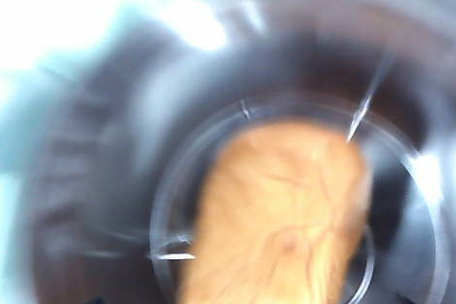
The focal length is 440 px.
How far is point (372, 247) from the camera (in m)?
0.209
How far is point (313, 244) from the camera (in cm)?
14.0
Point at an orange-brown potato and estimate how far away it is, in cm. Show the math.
Location: (270, 276)
Edges: (191, 244), (343, 286)
Size in the image = sqrt((343 - 191)^2 + (286 - 244)^2) = 158 px
Real size: about 5.3 cm
Depth = focal length * real size / size in the image = 440 * 5.3 / 158 = 14.8 cm
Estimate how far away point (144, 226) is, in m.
0.209
